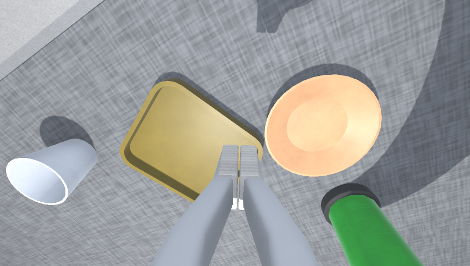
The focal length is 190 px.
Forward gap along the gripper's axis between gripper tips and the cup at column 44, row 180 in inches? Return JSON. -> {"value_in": 5.1}
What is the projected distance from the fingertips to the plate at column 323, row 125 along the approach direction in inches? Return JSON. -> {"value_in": 6.4}
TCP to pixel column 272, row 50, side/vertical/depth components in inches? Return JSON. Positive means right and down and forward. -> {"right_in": 1.5, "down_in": -2.1, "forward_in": 6.6}
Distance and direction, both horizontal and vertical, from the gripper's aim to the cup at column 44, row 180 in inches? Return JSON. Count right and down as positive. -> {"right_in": -11.8, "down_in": 5.2}
